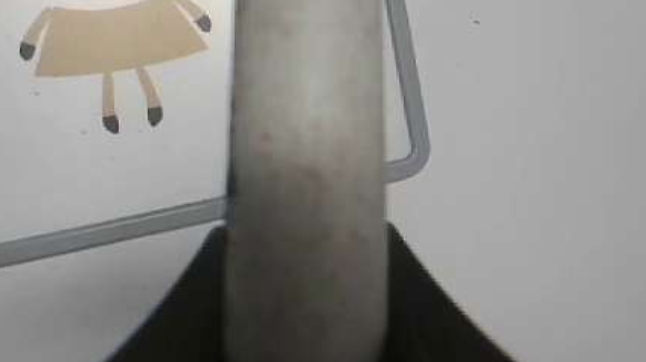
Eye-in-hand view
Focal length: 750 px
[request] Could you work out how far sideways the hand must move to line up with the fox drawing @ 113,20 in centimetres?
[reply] Left: 6.6 centimeters
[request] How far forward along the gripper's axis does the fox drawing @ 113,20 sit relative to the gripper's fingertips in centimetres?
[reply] ~16.5 centimeters
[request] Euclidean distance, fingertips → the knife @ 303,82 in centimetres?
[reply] ~4.9 centimeters
